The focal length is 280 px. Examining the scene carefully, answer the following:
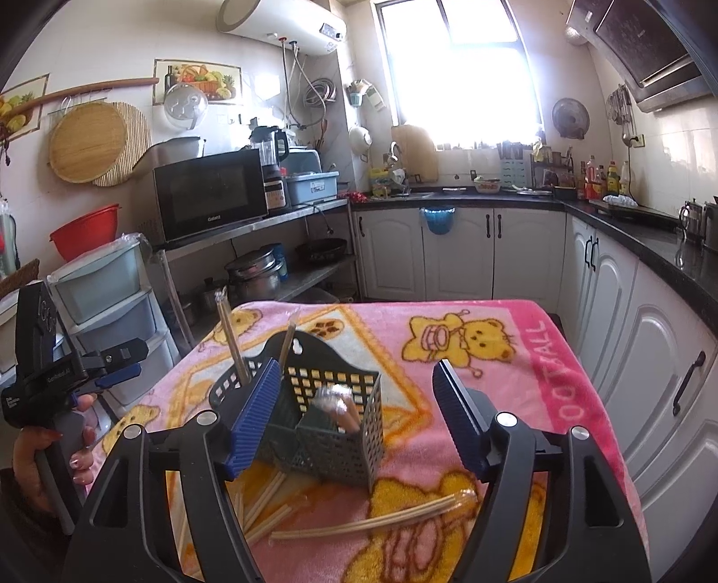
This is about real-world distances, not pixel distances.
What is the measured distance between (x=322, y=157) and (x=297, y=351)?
1876mm

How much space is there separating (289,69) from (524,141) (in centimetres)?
165.8

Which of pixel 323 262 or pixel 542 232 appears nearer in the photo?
pixel 542 232

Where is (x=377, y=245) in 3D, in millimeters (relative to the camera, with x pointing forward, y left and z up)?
(1670, -128, 302)

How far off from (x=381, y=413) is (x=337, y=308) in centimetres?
43.1

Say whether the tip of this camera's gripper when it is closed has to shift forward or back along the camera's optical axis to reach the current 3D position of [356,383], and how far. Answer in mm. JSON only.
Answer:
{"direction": "forward", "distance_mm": 142}

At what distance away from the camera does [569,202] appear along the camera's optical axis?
1.039 m

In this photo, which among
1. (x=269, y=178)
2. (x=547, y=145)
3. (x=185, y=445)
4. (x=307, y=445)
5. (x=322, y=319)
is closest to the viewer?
(x=185, y=445)

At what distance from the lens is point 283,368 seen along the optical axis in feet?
0.901

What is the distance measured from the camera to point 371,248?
5.550ft

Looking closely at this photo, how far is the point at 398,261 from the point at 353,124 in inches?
42.39

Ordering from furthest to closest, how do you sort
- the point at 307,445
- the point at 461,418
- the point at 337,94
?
the point at 337,94
the point at 307,445
the point at 461,418

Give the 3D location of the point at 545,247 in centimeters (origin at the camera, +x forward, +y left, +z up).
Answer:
(118.1, -98.6, 24.8)

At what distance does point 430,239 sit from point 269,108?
130.6 centimetres

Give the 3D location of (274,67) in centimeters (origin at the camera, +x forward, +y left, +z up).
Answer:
(131.3, 54.9, 152.8)

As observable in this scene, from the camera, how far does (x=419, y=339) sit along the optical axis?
50.8 cm

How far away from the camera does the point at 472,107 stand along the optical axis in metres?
1.547

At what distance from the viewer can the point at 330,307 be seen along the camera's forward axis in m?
0.698

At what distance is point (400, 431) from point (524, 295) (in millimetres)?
1370

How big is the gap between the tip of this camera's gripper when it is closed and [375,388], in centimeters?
12.2

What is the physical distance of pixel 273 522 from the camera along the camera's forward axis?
0.670ft

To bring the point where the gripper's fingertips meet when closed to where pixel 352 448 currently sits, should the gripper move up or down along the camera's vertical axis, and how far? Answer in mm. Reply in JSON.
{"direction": "down", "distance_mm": 97}

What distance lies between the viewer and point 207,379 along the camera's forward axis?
0.464 m

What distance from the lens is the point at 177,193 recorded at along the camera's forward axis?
2.325 feet

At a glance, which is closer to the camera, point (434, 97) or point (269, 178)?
point (269, 178)

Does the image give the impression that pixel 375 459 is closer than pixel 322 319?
Yes

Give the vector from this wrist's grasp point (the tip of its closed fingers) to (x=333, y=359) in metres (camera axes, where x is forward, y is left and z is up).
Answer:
(0.140, 0.024, -0.028)
